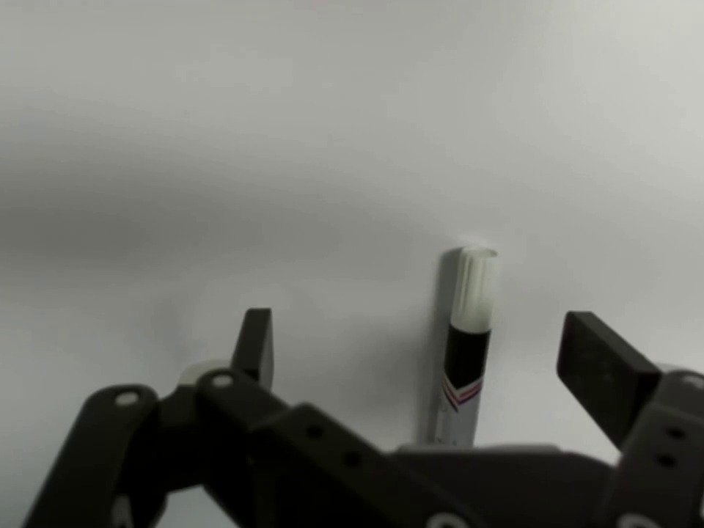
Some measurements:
When you look at this photo, can you tell me which of the two, the point at x=136, y=372 or the point at x=534, y=56, is positioned farther away from the camera that took it?
Answer:
The point at x=136, y=372
please estimate depth for the pen at x=468, y=359
Answer:
19.9 centimeters
The point at x=471, y=152 — depth?
Answer:
18.6 centimeters
Please tell me the depth of the point at x=564, y=460 as seen from the camera.
Answer:
9.7 centimeters
camera to the point at x=537, y=42 distance pls
Answer:
17.5 centimeters
How far does the camera sit from the point at x=694, y=92?
Answer:
18.2 centimeters
From the point at x=694, y=92, how far is the pen at x=468, y=359?
Answer:
11.5 centimeters
